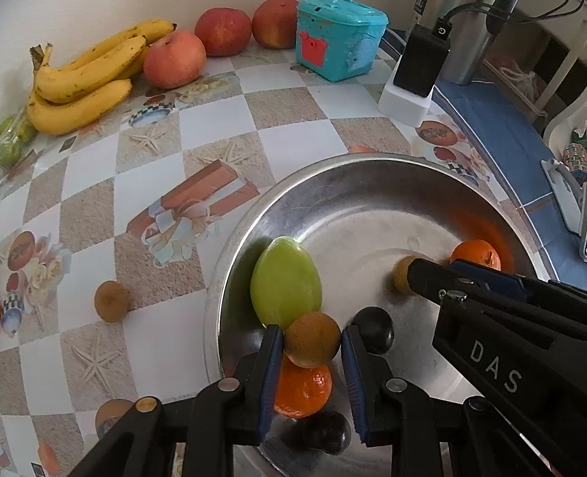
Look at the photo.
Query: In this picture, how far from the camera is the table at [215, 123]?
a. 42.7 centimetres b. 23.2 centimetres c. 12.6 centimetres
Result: b.
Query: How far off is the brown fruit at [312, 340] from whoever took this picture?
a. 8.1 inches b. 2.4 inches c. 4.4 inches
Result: c.
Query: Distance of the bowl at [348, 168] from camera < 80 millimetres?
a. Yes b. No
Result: b.
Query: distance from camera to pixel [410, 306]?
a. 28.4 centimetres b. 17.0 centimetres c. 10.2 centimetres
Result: b.
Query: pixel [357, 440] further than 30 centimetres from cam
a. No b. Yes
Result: a.
